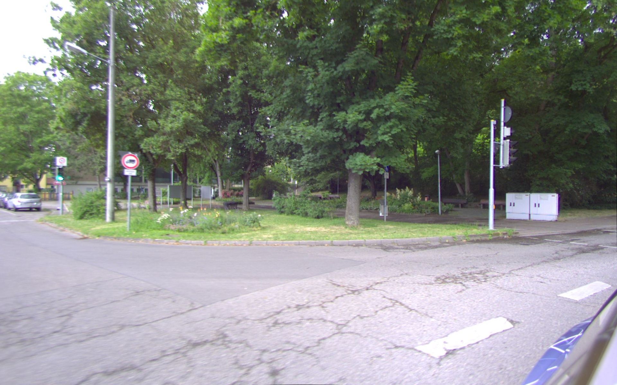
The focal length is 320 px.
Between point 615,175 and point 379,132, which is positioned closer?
point 379,132

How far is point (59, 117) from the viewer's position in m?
18.7

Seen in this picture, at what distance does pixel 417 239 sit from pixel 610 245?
505cm

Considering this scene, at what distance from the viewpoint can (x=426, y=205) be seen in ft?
70.5

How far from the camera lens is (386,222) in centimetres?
1488

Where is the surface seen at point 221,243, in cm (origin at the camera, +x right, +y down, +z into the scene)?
(-260, 166, 997)

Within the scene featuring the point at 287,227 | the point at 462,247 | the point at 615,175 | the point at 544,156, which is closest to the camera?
the point at 462,247

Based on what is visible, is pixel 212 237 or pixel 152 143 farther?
pixel 152 143

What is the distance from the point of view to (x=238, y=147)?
2299cm

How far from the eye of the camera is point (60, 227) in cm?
1558

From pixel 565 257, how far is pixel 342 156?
7539 millimetres

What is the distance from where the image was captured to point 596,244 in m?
9.02

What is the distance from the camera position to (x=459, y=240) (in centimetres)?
1003

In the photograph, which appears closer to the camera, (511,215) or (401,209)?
(511,215)

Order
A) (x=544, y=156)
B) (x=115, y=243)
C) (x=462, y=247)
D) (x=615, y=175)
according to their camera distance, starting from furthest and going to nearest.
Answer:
(x=615, y=175) > (x=544, y=156) > (x=115, y=243) > (x=462, y=247)

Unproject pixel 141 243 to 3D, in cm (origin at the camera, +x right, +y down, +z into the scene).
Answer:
(-535, 174, 1049)

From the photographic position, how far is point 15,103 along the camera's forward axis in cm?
4286

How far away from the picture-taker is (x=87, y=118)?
18865mm

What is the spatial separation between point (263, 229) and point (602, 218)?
16977 millimetres

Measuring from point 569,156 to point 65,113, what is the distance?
27.2 m

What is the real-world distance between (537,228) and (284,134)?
10.7 meters

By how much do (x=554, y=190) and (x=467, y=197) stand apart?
10257 millimetres

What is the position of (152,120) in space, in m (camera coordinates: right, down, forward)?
(-8.65, -3.75, 18.18)
